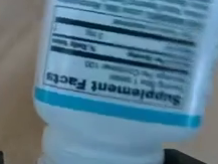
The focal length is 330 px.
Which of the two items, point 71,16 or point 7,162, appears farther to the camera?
point 7,162

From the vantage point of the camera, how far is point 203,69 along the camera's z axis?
93 mm

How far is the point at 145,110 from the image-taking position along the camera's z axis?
0.09 m

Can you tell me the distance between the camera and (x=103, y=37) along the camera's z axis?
84 mm

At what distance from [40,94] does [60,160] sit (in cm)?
2.2

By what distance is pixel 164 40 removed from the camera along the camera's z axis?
3.42 inches

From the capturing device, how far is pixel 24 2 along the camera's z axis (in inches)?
4.61

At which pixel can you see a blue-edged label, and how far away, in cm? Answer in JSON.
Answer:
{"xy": [136, 55], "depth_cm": 8.6}

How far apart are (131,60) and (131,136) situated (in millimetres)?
21

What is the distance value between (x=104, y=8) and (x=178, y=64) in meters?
0.02

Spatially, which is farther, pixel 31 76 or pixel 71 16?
pixel 31 76

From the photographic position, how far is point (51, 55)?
0.287 ft

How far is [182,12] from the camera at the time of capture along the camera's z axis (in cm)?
8.7

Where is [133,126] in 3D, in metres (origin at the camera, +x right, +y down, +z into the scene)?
(0.006, 0.012, 0.090)

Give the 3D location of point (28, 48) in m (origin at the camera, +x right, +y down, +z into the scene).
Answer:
(-0.030, -0.012, 0.120)

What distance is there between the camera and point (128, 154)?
0.313 ft

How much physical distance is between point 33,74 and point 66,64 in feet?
0.13
